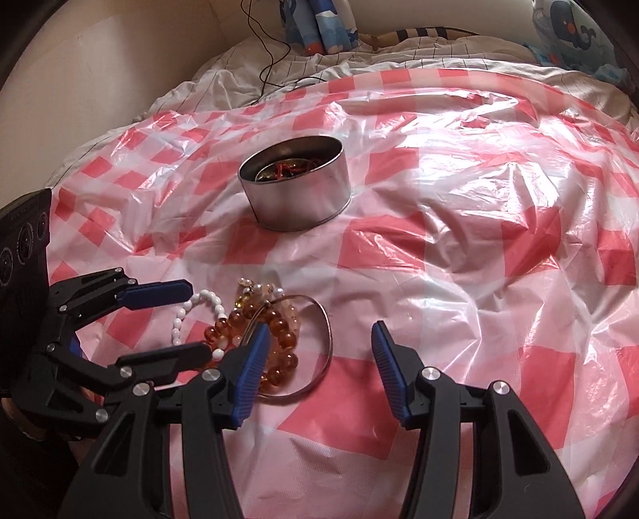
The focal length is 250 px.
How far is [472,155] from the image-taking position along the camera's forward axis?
194 millimetres

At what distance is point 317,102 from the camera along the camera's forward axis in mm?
371

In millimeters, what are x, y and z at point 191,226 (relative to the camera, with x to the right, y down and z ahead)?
(-157, -50, 266)

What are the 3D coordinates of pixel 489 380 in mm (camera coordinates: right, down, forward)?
(78, 52, 85)

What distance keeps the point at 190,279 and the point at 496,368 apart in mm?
244

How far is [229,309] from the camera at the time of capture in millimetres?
178

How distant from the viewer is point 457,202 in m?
0.153

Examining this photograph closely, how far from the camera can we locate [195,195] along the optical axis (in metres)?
0.282

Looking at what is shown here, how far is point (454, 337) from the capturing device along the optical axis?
0.115m

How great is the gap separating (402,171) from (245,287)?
166 millimetres

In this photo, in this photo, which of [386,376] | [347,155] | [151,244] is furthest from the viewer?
[151,244]

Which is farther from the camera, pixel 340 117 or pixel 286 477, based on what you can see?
pixel 340 117

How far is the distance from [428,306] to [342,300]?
5.2 centimetres

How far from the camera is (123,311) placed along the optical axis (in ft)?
0.633

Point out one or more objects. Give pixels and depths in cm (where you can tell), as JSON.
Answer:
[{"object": "thin metal bangle", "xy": [328, 339]}, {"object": "amber beads", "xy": [279, 343], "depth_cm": 13.9}, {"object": "black cable", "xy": [271, 52]}]

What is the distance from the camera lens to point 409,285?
14.0 centimetres

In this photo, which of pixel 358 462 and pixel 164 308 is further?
pixel 164 308

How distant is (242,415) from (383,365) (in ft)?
0.195
